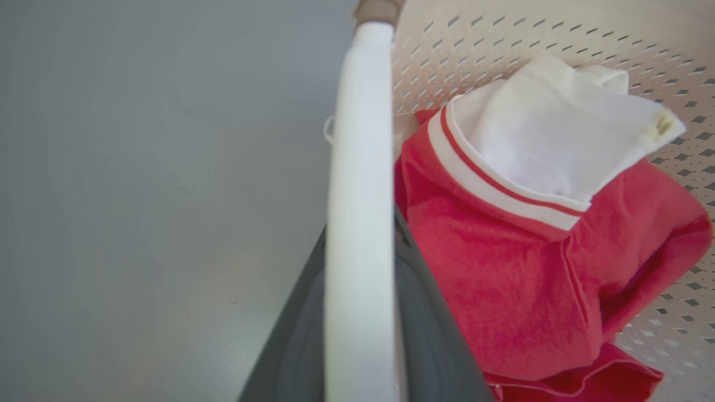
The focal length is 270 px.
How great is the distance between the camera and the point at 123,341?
0.183 meters

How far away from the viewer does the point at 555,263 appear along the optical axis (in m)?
0.111

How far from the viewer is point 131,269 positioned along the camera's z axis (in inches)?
7.32

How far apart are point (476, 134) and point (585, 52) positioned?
0.079 metres

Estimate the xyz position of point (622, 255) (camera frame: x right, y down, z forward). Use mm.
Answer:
(118, 28, 116)

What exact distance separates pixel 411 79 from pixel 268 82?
112mm

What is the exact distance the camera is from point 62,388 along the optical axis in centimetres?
17.0

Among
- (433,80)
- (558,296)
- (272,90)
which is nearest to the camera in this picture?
(558,296)

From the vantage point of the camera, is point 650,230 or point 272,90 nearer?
point 650,230

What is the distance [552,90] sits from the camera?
0.122m

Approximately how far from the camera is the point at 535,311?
113mm

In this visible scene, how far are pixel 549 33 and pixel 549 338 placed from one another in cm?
13.9

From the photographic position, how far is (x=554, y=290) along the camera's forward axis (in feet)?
0.362

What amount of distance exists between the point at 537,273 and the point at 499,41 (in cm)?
10.9

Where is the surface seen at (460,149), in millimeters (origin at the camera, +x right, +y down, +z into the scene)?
(44, -18, 116)

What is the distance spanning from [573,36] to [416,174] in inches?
4.01

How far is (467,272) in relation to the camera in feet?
0.379

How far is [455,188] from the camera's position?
0.122m

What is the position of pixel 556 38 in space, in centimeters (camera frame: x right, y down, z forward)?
(9.8, -7.5, 12.8)

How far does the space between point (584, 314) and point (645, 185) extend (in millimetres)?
71

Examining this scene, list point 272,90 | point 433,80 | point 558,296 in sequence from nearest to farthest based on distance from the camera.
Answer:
point 558,296 → point 433,80 → point 272,90

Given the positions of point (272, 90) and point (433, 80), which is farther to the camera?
point (272, 90)

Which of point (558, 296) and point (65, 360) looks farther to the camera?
point (65, 360)
